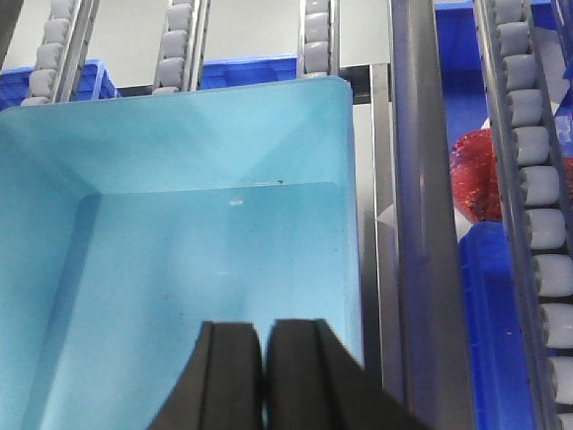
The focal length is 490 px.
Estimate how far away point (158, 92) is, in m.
0.378
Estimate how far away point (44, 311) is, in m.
0.395
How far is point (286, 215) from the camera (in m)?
0.396
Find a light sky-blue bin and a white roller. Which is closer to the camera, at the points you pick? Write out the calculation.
Light sky-blue bin: at (120, 222), depth ≈ 43.9 cm
White roller: at (554, 267), depth ≈ 34.2 cm
Comparison: 34.2 < 43.9
Closer: white roller
